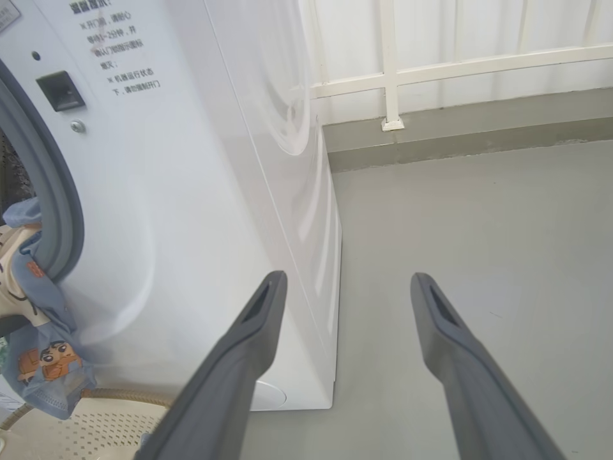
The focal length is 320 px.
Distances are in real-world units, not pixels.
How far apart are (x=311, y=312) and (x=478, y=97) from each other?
0.968 meters

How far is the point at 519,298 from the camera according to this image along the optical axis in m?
0.499

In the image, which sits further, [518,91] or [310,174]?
[518,91]

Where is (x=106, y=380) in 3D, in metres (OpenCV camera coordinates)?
(-0.255, 0.193, 0.419)

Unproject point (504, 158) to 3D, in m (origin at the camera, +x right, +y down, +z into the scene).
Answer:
(0.578, -0.210, 0.850)

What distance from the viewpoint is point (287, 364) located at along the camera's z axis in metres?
0.349

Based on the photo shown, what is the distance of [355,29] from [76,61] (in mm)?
824

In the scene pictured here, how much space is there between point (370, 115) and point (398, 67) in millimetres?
178

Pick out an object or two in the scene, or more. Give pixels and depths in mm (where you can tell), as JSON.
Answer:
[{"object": "grey rubber ring", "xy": [51, 191]}, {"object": "white railing", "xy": [504, 58], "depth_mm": 801}]

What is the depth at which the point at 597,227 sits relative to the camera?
1.875ft

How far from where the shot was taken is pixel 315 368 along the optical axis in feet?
1.174

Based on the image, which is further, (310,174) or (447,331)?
(310,174)

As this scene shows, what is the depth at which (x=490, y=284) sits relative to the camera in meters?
0.538

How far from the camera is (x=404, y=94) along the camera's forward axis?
0.969m

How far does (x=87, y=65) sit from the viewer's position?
0.567 feet

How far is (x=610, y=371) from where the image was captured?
0.369 meters

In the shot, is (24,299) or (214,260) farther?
(24,299)

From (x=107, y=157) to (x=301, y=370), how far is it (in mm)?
278
